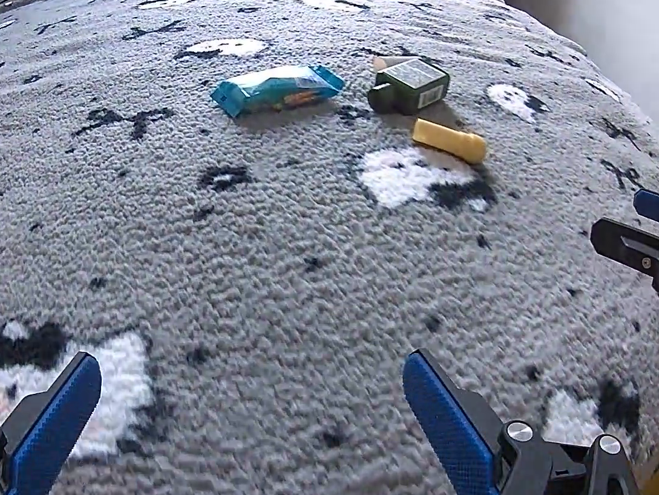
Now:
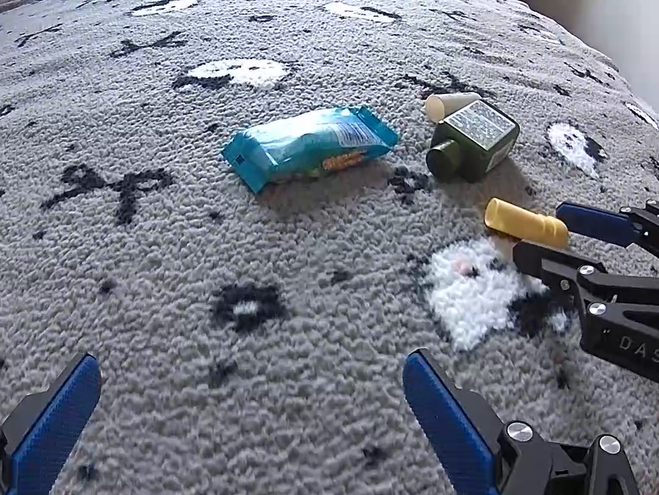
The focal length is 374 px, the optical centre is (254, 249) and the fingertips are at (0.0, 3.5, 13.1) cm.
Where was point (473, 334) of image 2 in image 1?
[395, 199]
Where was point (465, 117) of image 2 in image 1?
[400, 69]
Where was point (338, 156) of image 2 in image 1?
[296, 94]
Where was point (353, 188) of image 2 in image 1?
[307, 115]
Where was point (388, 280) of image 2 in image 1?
[328, 165]
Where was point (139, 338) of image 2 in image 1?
[145, 198]
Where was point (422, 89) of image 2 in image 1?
[375, 57]
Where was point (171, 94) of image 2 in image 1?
[173, 63]
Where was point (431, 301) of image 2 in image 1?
[361, 178]
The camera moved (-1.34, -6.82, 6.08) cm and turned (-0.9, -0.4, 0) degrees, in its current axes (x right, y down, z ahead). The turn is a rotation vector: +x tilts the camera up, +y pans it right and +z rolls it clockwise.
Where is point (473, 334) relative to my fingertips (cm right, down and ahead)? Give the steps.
In image 1: (395, 199)
Lens distortion: too large to triangulate
Depth by eye ≈ 14.0 cm
Right of the camera ≈ 9.5 cm
Down from the camera ≈ 3.7 cm
From the fingertips = (right, down, depth) - fingertips = (9.5, 3.7, 14.0) - (0.0, 3.5, 13.1) = (9.5, 0.2, 0.9) cm
Is that point where the fingertips would close? no
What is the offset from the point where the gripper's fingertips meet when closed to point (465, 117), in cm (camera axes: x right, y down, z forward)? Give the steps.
In image 1: (400, 69)
Lens distortion: too large to triangulate
Depth by eye ≈ 20.4 cm
Right of the camera ≈ 13.7 cm
Down from the camera ≈ -8.5 cm
From the fingertips = (right, down, depth) - fingertips = (13.7, -8.5, 20.4) - (0.0, 3.5, 13.1) = (13.7, -12.0, 7.3) cm
Is that point where the fingertips would close? no
